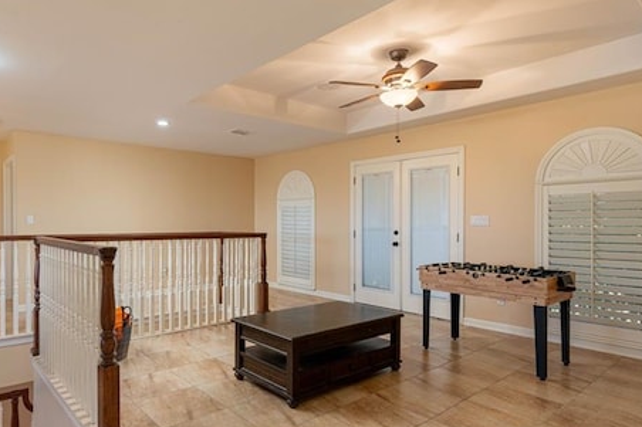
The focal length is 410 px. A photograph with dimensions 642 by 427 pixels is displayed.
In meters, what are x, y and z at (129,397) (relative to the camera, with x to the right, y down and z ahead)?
(-1.41, 1.36, 2.85)

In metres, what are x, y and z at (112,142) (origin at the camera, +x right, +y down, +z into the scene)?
(-3.25, -1.10, 6.09)

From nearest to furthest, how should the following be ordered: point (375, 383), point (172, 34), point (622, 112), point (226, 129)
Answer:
point (172, 34), point (375, 383), point (622, 112), point (226, 129)

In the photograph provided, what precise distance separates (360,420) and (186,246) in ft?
9.13

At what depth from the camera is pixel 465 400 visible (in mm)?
3113

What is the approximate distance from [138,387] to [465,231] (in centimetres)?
408

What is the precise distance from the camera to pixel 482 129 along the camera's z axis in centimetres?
524

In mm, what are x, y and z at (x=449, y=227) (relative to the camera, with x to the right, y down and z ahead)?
(1583, 187, 5500)

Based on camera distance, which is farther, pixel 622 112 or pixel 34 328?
pixel 622 112

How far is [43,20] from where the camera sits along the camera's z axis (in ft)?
8.06

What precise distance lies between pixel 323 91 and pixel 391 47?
138 cm

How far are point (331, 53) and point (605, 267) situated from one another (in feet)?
11.0

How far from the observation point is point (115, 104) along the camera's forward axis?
4.25m

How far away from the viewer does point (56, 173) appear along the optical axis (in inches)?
216

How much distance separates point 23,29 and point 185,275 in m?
2.85

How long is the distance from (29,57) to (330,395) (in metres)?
3.47

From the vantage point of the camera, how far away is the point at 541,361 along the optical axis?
3.58m

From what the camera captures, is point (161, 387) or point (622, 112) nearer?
point (161, 387)

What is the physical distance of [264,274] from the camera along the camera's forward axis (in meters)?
5.05

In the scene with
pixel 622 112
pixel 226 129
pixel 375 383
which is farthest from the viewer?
pixel 226 129

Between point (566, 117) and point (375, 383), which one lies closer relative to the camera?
point (375, 383)

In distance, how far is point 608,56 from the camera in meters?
4.04

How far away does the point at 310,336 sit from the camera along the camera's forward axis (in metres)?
2.97
